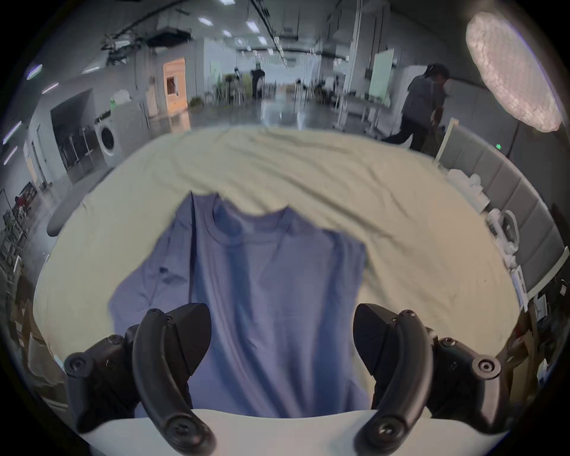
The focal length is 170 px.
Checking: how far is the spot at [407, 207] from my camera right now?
About 15.0 inches.
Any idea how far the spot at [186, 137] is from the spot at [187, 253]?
They're about 28.6 inches apart.
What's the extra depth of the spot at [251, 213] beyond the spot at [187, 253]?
My estimate is 3.3 inches.
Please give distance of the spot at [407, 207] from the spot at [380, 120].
Around 166.5 inches, point to point.
